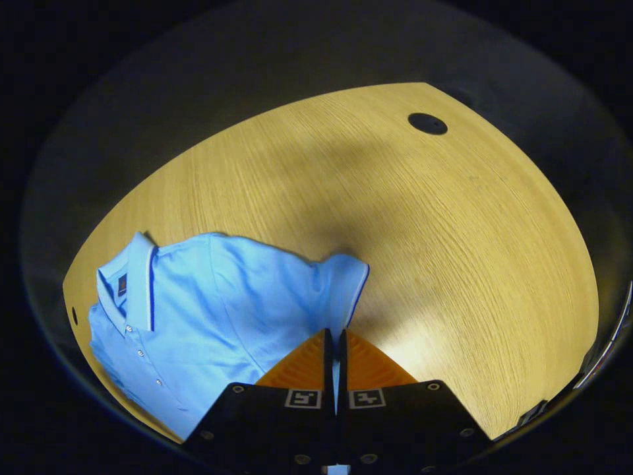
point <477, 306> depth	13cm.
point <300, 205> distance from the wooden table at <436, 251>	13cm.
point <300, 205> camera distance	18cm.
